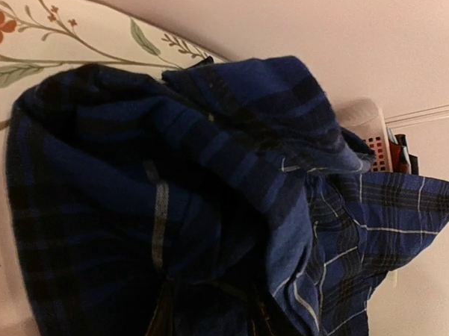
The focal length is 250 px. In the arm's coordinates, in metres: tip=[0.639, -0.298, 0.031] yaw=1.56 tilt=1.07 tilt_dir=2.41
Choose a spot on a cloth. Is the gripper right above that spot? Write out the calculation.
Cloth: at (101, 167)
Going straight down, the gripper lands at: (209, 288)
Gap right in the picture ≈ -0.042 m
Gap up in the picture ≈ 0.045 m
Picture right, in the arm's axes = (cos(yaw), sin(yaw)) = (cos(1.56), sin(1.56)) = (0.011, 1.000)
Picture up, in the arm's axes = (-sin(yaw), cos(yaw)) = (-1.000, 0.011)
Move = gap right × picture right + gap up × picture up = -0.042 × (0.011, 1.000) + 0.045 × (-1.000, 0.011) = (-0.045, -0.042) m
New position = tip + move = (0.639, -0.298) + (-0.045, -0.042) = (0.594, -0.340) m
Distance to move = √((-0.045)² + (-0.042)²) = 0.062 m
Lined up (within 0.02 m)? 0.062 ≥ 0.02, so no
